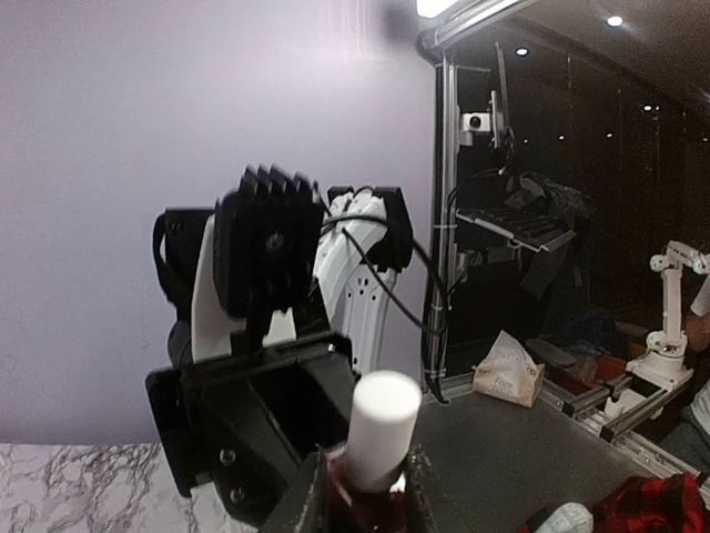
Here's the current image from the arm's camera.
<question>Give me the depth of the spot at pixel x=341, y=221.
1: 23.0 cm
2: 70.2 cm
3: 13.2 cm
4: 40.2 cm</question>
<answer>4</answer>
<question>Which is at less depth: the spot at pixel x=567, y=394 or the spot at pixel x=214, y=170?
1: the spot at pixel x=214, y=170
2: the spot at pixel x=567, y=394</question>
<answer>1</answer>
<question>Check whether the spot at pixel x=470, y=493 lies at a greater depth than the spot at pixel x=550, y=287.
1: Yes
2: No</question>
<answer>2</answer>
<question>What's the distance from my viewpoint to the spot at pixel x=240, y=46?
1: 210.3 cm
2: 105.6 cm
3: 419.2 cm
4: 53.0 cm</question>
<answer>4</answer>
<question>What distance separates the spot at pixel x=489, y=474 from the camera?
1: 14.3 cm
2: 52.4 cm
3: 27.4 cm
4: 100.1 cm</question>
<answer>2</answer>
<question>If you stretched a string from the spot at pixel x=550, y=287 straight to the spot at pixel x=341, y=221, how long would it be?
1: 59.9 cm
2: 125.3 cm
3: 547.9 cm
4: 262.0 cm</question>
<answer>2</answer>
